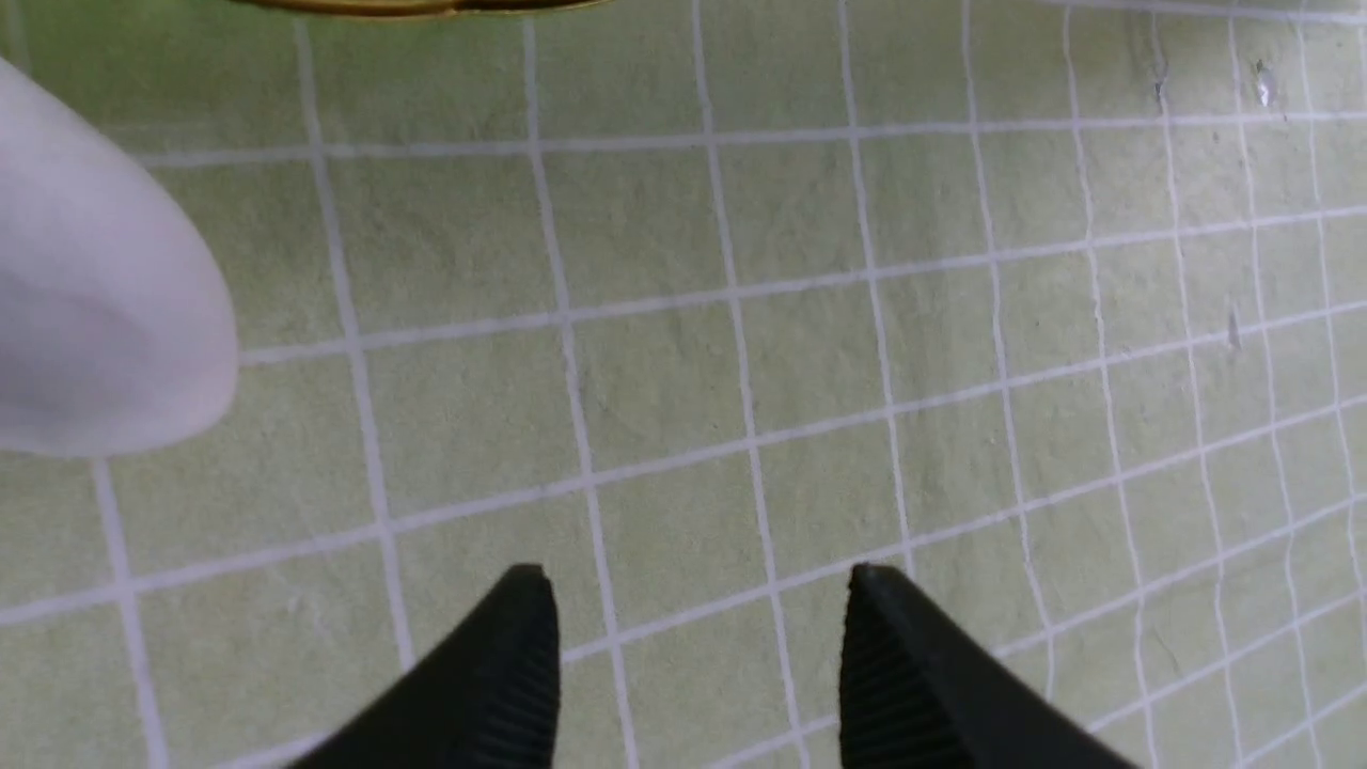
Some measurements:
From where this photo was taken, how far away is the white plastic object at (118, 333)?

5.8in from the camera.

